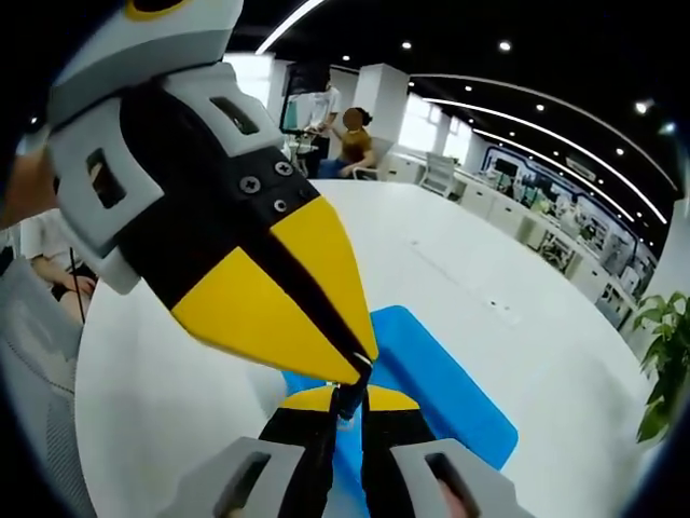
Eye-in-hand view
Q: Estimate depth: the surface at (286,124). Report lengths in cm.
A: Around 160.3 cm.
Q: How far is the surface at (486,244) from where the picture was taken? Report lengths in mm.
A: It's about 554 mm away.
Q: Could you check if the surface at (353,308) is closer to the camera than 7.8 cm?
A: Yes
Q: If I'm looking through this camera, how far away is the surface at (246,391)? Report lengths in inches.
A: It's 6.4 in away.
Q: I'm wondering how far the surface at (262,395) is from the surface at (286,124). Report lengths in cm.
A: Straight line: 204.5 cm.
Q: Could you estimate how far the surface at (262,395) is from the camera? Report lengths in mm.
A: About 164 mm from the camera.
